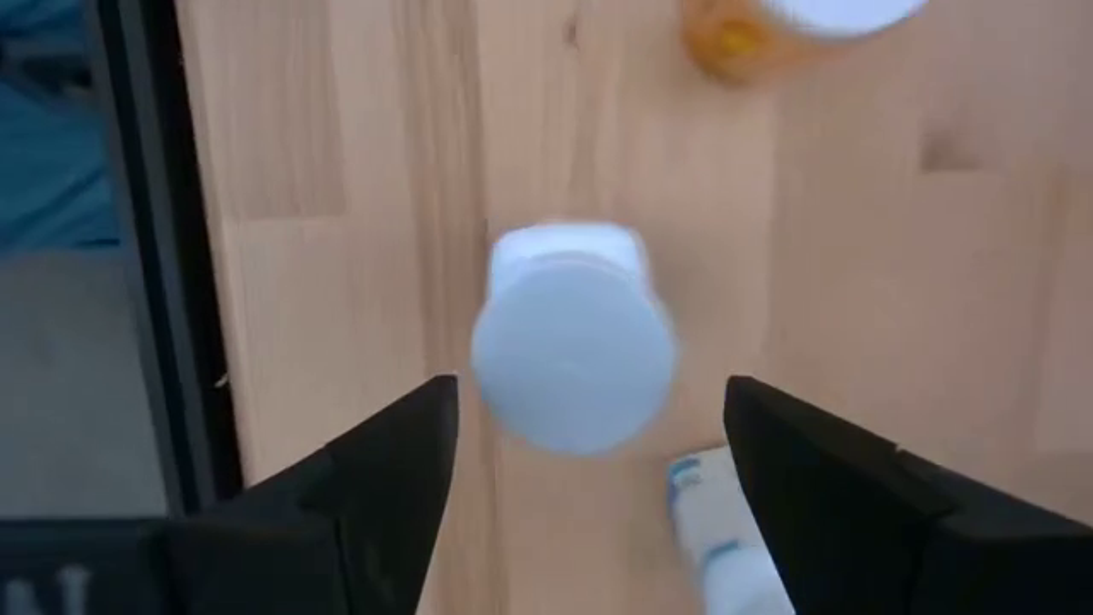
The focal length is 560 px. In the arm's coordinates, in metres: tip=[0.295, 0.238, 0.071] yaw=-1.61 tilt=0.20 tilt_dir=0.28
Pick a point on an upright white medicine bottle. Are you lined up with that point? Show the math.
Upright white medicine bottle: pixel (572, 363)
Going straight down, the gripper lands at: (597, 405)
Offset right in the picture ≈ -0.004 m
Offset up in the picture ≈ 0.010 m
Picture right, in the arm's axes = (cos(yaw), sin(yaw)) = (cos(-1.61), sin(-1.61)) = (-0.039, -0.999)
Picture up, in the arm's axes = (-sin(yaw), cos(yaw)) = (0.999, -0.039)
Move = offset right · picture right + offset up · picture up = -0.004 · (-0.039, -0.999) + 0.010 · (0.999, -0.039) = (0.010, 0.004) m
Goal = tip + move = (0.295, 0.238) + (0.010, 0.004) = (0.305, 0.242) m
Length of the move = √(0.010² + 0.004²) = 0.011 m
Lined up (within 0.02 m)? 0.011 < 0.02, so yes
